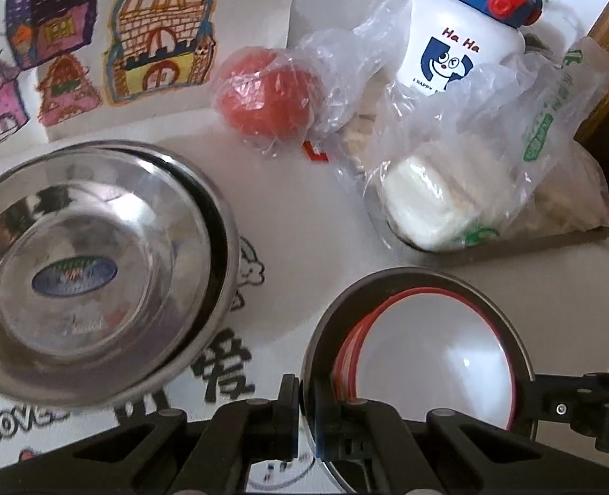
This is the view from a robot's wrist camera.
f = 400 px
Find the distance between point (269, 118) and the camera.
About 10.1 inches

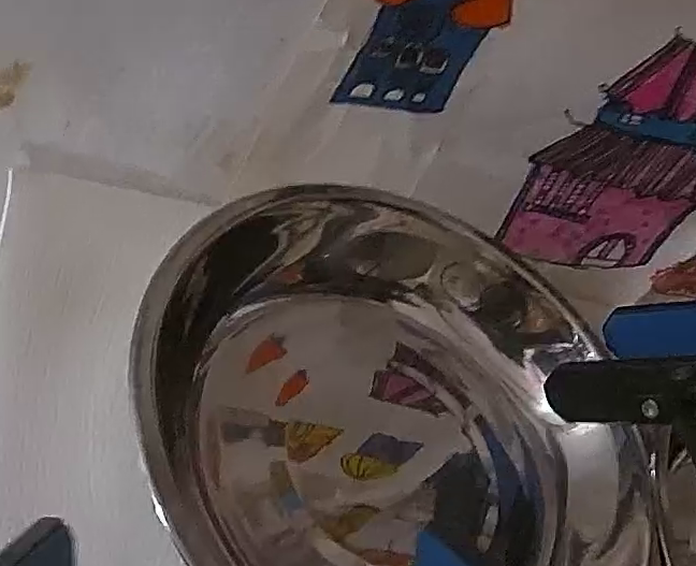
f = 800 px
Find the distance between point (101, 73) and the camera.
About 9.1 inches

